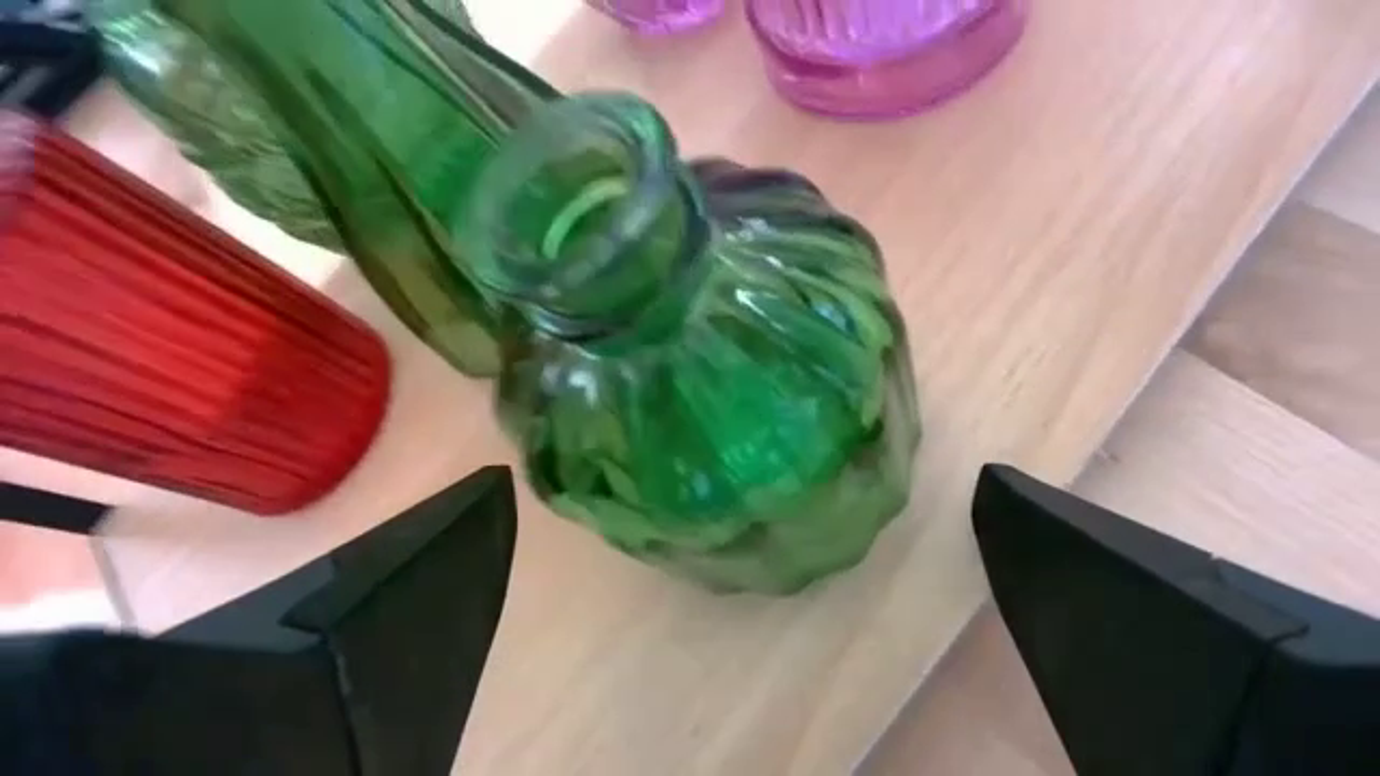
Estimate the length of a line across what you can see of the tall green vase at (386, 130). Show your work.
Actual size ≈ 4.9 cm
Edges: (312, 191), (488, 48)
Size in the image = √((488 − 312)² + (191 − 48)²) = 227 px
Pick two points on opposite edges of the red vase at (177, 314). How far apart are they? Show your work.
Actual size ≈ 7.2 cm
Edges: (133, 477), (204, 219)
Size in the image = √((204 − 133)² + (477 − 219)²) = 268 px
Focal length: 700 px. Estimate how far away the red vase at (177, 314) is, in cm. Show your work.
Depth = focal length × actual size / size in the image = 700 × 7.2 / 268 = 18.8 cm
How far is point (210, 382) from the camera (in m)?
0.183
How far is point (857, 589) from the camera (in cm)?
16.2
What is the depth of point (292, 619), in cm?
6.1
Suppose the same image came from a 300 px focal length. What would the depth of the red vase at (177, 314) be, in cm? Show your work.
Depth = focal length × actual size / size in the image = 300 × 7.2 / 268 = 8.1 cm
